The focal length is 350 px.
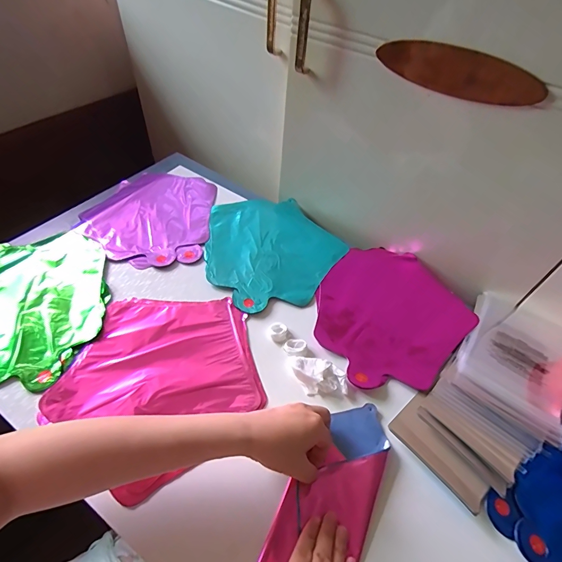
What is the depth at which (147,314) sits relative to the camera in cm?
50.3

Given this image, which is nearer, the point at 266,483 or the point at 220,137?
the point at 266,483

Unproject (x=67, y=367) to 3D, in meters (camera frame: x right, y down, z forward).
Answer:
(-0.266, 0.109, 0.443)

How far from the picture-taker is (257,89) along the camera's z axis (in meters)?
1.131

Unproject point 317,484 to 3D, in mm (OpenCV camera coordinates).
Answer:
(39, 220, 382)

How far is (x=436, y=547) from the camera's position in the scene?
1.174 ft

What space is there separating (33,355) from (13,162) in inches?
27.22

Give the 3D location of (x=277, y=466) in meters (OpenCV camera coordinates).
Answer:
(-0.004, 0.180, 0.343)

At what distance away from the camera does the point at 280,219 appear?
0.668 m

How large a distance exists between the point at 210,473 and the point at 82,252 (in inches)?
15.24

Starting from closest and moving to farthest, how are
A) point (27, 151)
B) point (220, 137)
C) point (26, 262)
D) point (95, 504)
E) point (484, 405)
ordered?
1. point (95, 504)
2. point (484, 405)
3. point (26, 262)
4. point (27, 151)
5. point (220, 137)

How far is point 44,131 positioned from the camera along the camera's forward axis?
0.916m

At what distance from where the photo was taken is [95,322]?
1.532ft

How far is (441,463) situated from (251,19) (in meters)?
1.057

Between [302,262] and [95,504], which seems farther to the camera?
[302,262]

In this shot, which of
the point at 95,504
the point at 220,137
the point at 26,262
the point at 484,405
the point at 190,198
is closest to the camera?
the point at 95,504

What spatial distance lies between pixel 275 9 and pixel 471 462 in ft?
2.137

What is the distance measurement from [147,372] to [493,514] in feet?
1.392

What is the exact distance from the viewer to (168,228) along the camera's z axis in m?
0.611

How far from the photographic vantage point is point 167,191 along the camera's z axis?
2.213ft

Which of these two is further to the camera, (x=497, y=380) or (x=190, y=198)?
(x=190, y=198)

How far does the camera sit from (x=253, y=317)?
1.675 feet

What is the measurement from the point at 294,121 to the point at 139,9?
1.962ft
